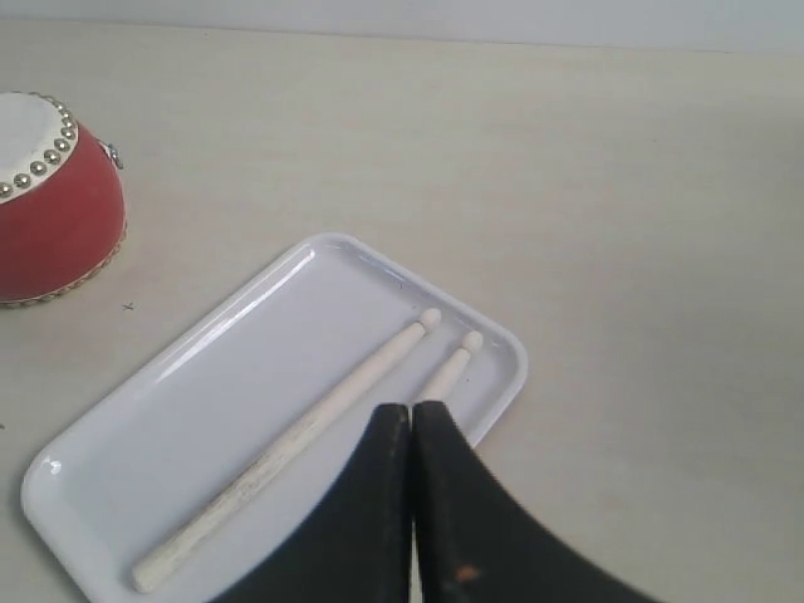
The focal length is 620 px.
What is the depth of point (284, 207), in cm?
49.4
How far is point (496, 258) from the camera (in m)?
0.445
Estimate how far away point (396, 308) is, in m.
0.421
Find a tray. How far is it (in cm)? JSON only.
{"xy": [173, 434], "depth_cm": 37.3}
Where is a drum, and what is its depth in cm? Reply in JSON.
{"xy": [63, 210], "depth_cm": 40.3}
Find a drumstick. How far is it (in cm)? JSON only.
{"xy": [157, 565], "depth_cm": 32.3}
